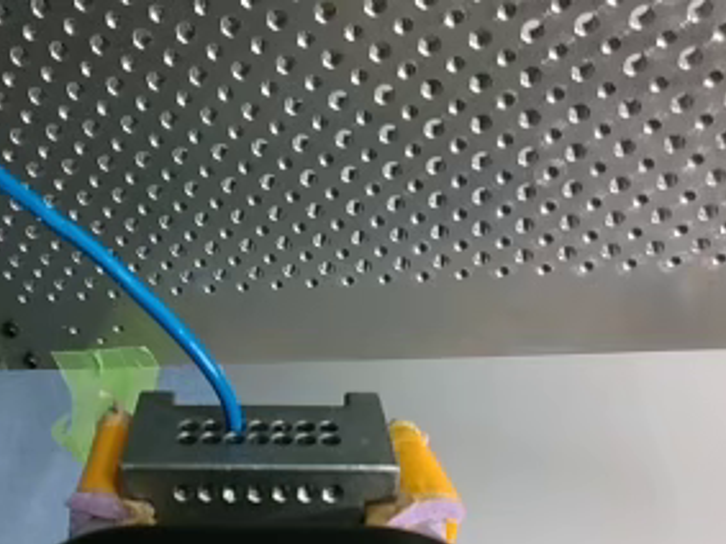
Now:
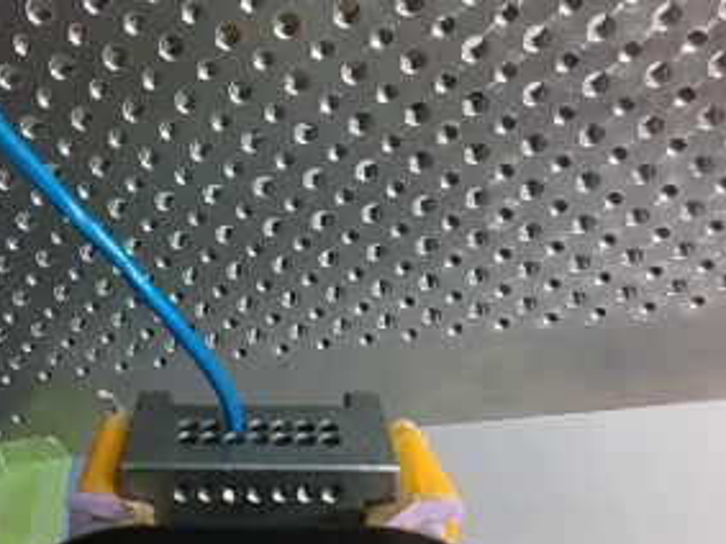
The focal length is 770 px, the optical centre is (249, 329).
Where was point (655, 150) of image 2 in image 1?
[685, 122]
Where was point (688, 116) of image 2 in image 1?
[717, 95]
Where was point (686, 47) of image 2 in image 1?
[716, 36]
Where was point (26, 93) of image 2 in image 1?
[154, 52]
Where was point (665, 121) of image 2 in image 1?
[695, 98]
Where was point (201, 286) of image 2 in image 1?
[283, 222]
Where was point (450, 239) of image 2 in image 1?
[500, 192]
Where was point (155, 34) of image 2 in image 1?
[264, 8]
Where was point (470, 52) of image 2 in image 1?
[529, 33]
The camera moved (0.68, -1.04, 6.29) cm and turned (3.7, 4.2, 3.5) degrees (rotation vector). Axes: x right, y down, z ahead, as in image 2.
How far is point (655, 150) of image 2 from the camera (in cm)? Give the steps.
Match in image 1: (685, 122)
Lens distortion: small
Corrected for the turn = (685, 122) rotated by (-3.7, -4.2, -3.5) degrees = (596, 158)
Parallax in x = 596 - 655 = -59 px
Pixels from centre = 596 - 249 = 347 px
Depth = (focal length * move right - pixels from centre * move ahead) / parallax = (770 * 0.68 - 347 * 6.29) / (-59) = (523.6 - 2182.63) / (-59) = -1659.03 / (-59) = 28.1 cm
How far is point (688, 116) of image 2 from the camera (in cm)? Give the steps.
Match in image 1: (717, 95)
Lens distortion: small
Corrected for the turn = (717, 95) rotated by (-3.7, -4.2, -3.5) degrees = (623, 132)
Parallax in x = 623 - 688 = -65 px
Pixels from centre = 623 - 249 = 374 px
Depth = (focal length * move right - pixels from centre * move ahead) / parallax = (770 * 0.68 - 374 * 6.29) / (-65) = (523.6 - 2352.46) / (-65) = -1828.86 / (-65) = 28.1 cm
